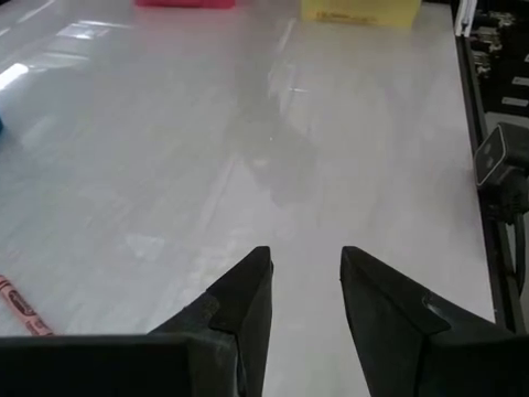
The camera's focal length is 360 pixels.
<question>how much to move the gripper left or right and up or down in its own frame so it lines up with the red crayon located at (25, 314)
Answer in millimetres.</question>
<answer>left: 177 / down: 96</answer>
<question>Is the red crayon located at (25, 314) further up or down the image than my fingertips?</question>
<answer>down</answer>
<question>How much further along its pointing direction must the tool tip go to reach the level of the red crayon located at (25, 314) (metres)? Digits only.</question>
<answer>0.10</answer>
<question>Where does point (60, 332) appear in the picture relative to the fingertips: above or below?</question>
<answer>below</answer>
